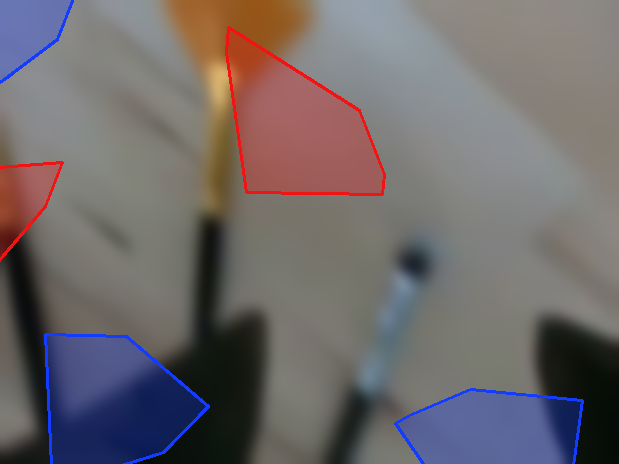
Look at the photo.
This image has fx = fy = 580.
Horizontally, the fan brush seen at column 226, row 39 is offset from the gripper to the left.
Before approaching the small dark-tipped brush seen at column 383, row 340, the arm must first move 0.3 centimetres to the left and 1.7 centimetres down.
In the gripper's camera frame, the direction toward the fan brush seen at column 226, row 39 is up.
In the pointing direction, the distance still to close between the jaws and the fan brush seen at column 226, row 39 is 3.8 centimetres.
